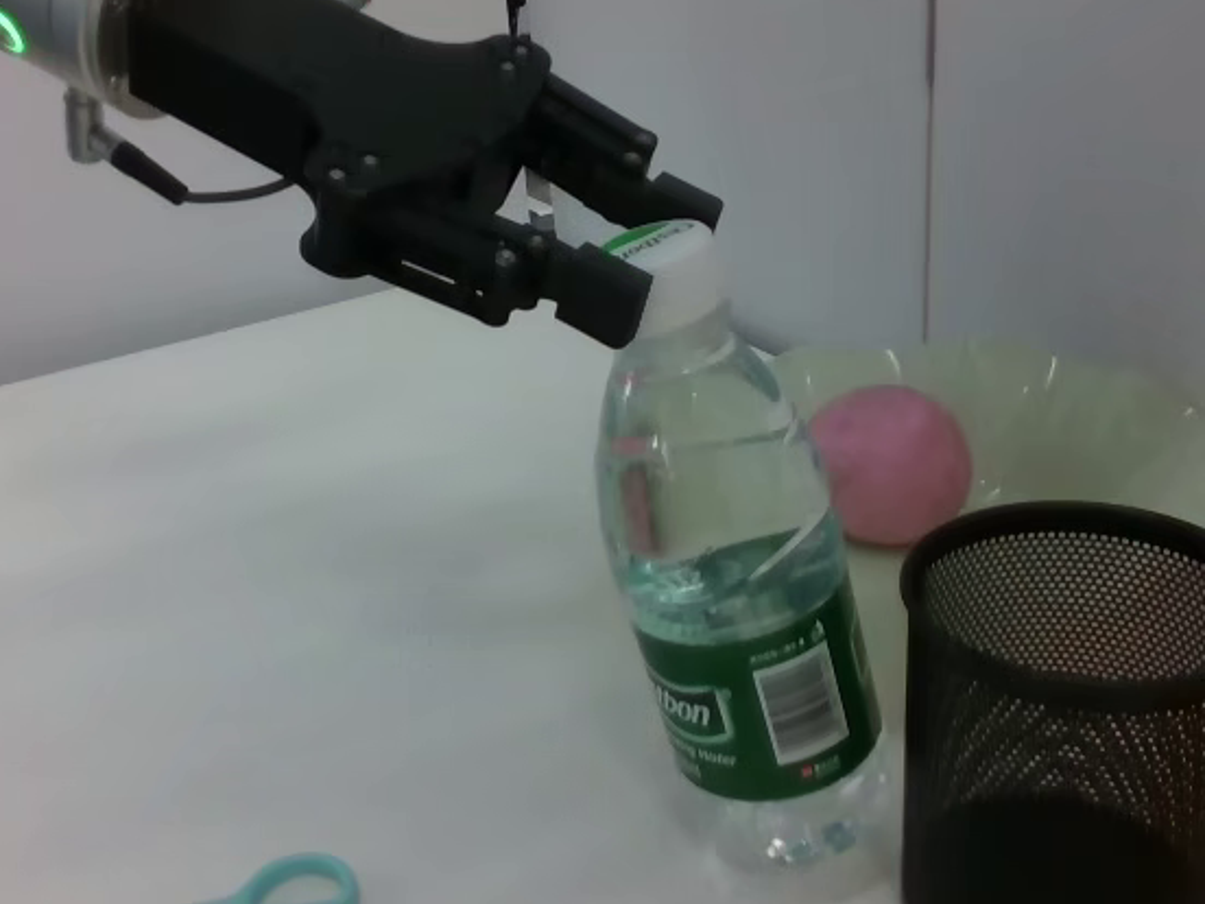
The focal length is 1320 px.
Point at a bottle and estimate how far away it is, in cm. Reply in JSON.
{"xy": [721, 533], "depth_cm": 33.9}
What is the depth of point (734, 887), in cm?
38.7
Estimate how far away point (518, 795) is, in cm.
43.4
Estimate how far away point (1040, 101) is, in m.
0.53
